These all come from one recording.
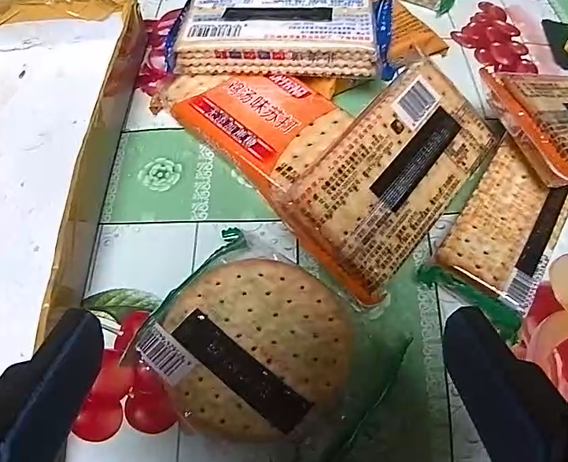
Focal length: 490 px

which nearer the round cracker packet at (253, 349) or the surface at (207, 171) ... round cracker packet at (253, 349)
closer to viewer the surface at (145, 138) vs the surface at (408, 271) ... surface at (408, 271)
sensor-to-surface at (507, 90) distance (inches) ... 7.8
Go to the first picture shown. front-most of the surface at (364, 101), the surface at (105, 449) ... surface at (105, 449)
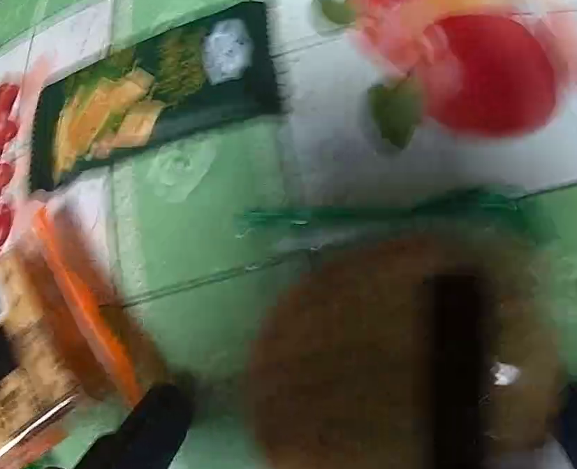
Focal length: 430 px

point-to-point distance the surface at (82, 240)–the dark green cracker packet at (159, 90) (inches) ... 2.0
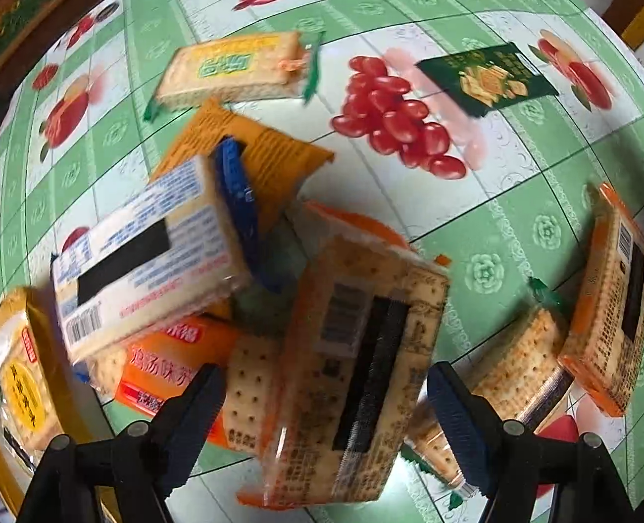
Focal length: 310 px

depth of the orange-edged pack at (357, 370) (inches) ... 3.8
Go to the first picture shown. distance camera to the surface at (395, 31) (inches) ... 10.0
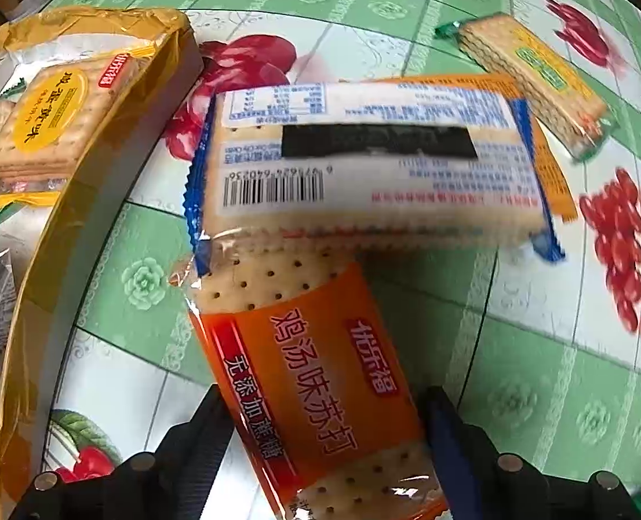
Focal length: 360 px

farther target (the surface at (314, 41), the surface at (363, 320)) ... surface at (314, 41)
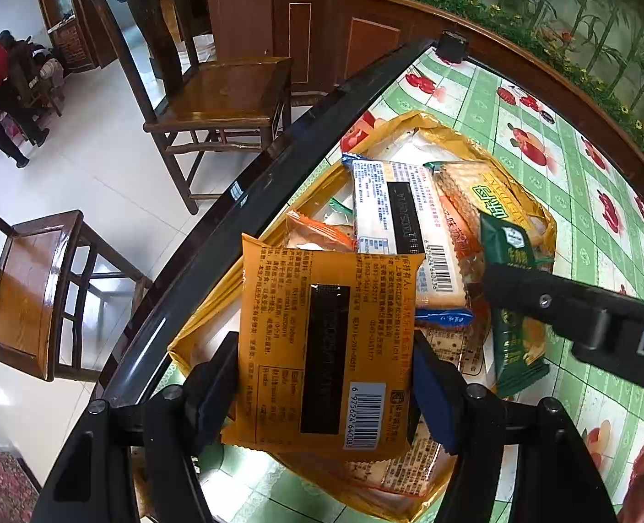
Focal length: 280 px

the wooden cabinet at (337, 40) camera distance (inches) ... 40.6
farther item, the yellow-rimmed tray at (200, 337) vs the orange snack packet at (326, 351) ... yellow-rimmed tray
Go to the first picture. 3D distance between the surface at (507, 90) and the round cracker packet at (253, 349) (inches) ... 6.2
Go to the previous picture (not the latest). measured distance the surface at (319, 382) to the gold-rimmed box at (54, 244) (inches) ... 4.0
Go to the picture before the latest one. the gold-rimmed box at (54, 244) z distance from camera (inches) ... 3.9
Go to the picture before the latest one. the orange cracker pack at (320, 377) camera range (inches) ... 3.8
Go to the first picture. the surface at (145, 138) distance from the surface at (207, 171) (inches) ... 1.7
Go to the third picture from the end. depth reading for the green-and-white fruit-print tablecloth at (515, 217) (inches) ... 5.2
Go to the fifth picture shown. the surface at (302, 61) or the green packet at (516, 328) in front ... green packet at (516, 328)
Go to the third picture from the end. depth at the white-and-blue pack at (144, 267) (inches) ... 4.0
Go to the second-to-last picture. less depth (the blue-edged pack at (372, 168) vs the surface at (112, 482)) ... surface at (112, 482)
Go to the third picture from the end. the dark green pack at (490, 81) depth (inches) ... 5.4
